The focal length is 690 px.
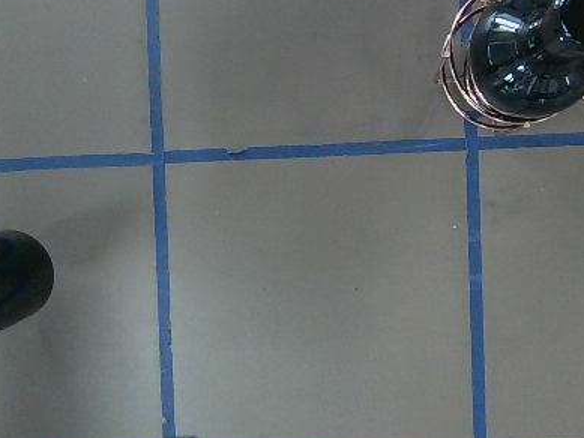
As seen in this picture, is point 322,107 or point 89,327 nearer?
point 322,107

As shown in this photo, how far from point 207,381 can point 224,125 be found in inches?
7.98

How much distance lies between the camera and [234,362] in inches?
22.02

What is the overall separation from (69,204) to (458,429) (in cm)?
35.3

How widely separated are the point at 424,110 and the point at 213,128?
0.538 feet

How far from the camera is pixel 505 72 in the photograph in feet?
1.173

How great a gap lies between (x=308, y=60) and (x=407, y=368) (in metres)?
0.251

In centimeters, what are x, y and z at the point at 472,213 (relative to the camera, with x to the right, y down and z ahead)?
(13.8, -0.4, 52.4)

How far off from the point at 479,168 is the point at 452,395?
0.177 meters

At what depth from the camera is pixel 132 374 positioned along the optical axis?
0.572 metres

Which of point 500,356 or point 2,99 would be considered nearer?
point 500,356

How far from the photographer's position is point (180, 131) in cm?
55.2

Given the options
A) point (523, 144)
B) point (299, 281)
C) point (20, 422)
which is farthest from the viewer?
point (20, 422)

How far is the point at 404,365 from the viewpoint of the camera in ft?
1.772

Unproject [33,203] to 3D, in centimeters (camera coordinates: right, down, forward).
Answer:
(-20.4, -1.3, 57.3)

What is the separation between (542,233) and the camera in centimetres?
51.7

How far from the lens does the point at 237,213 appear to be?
1.805 feet

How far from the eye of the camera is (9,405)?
0.588m

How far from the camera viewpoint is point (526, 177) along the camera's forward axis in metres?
0.516

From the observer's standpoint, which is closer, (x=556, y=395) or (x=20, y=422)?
(x=556, y=395)

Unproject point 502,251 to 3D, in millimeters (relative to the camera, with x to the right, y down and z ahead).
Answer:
(161, 25, 522)

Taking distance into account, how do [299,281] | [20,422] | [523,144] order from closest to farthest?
[523,144]
[299,281]
[20,422]

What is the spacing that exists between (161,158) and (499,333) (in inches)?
11.67
